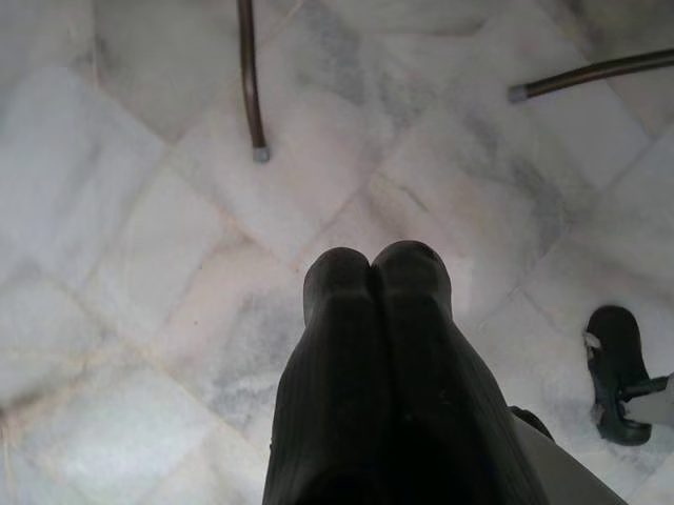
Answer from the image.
The marble floor @ (125, 317) is how far from the camera?
(A) 62.7cm
(B) 135.1cm
(C) 627.4cm
(D) 291.2cm
(A)

Is the surface at (641, 460) in excess of 100cm from the lens?
(A) No
(B) Yes
(A)

Distance of the surface at (357, 73) from camera < 90cm?
(A) No
(B) Yes
(B)

Report the point-to-point distance between the surface at (641, 460) and the marble floor @ (125, 317).
(A) 12.6cm
(B) 41.4cm
(C) 22.8cm
(D) 75.2cm
(D)

Is the surface at (286, 179) less than 100cm away from where the picture was taken?
(A) No
(B) Yes
(B)

